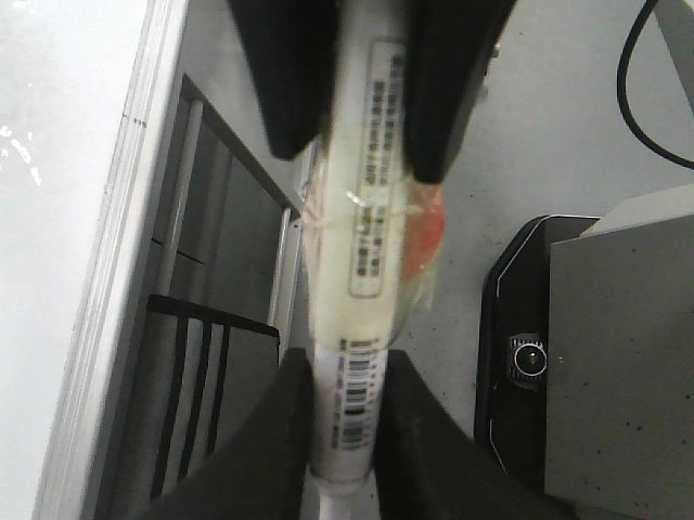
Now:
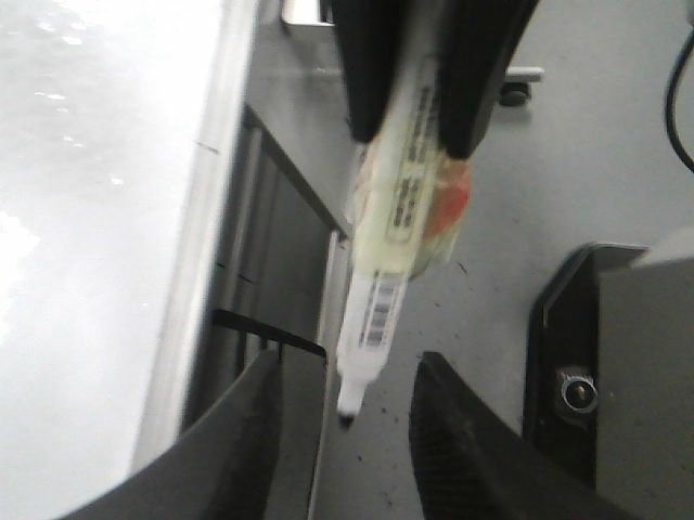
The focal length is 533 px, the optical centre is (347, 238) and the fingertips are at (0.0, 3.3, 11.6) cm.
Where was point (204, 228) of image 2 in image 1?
[128, 208]
